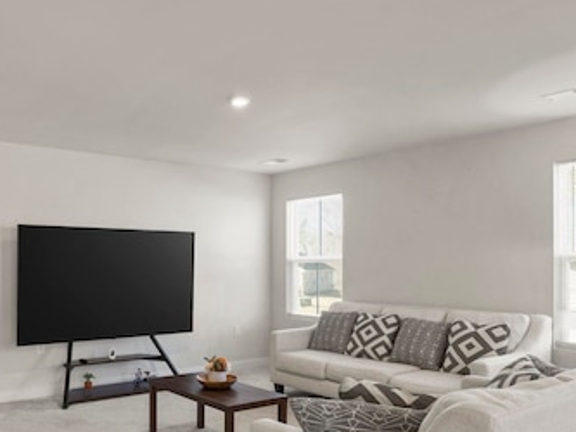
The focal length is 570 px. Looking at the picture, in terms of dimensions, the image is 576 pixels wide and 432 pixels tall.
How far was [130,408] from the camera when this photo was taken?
479cm

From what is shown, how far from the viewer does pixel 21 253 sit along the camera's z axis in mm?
4779

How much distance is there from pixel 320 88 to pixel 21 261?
9.81 ft

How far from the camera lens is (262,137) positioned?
5.24 m

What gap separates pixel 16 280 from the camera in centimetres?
498

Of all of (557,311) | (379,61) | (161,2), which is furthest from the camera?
(557,311)

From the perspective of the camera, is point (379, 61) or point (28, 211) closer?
point (379, 61)

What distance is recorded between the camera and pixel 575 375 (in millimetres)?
2229

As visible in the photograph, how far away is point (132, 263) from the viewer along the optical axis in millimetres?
5492

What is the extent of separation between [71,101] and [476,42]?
2611 mm

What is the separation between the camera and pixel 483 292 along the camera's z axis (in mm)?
5271

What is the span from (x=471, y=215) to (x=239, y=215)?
2697mm

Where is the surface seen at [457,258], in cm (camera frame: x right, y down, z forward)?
(151, 41, 546)

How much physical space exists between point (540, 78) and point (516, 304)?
78.9 inches

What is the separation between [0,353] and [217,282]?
2612 mm

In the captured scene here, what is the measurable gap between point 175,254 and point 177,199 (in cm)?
77

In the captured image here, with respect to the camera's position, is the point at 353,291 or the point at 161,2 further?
the point at 353,291

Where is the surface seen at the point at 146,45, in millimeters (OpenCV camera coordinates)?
(-775, -914, 3058)

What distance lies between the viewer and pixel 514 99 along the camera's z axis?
432cm

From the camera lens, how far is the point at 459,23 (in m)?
3.00

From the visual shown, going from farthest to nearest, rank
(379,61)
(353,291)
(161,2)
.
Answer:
1. (353,291)
2. (379,61)
3. (161,2)

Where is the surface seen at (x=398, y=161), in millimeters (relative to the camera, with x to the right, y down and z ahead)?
(1069, -527, 5999)

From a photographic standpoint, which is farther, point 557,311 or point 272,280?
point 272,280
